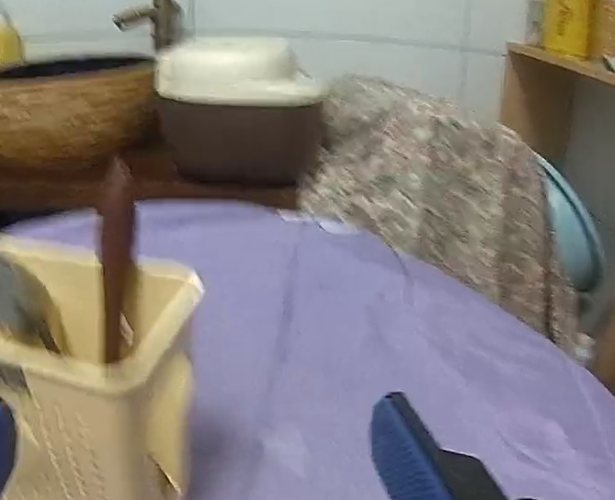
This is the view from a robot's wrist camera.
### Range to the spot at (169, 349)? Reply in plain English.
The depth is 18.5 cm.

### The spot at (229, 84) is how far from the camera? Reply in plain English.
It's roughly 68.1 cm from the lens.

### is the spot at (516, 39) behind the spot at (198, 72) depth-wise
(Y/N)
Y

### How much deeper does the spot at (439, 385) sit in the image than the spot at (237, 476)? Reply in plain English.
Close to 8.7 cm.

